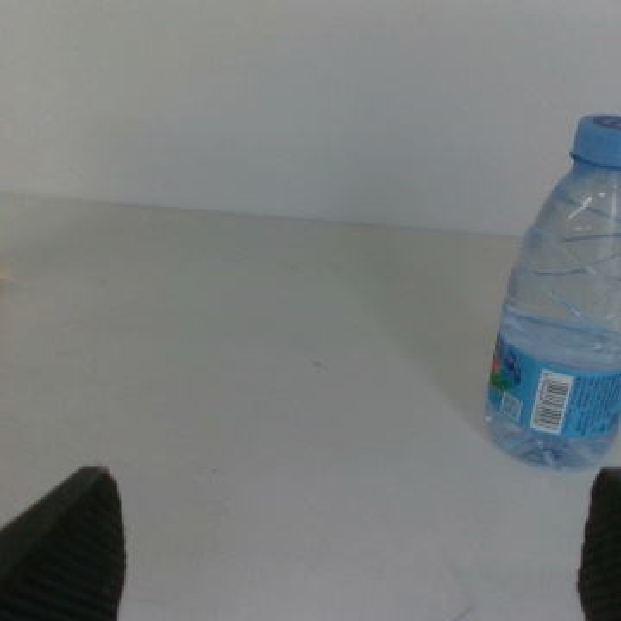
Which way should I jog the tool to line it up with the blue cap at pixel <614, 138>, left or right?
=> right
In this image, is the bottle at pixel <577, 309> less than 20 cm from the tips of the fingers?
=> no
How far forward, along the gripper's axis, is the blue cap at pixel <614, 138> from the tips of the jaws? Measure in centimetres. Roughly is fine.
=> 22 cm
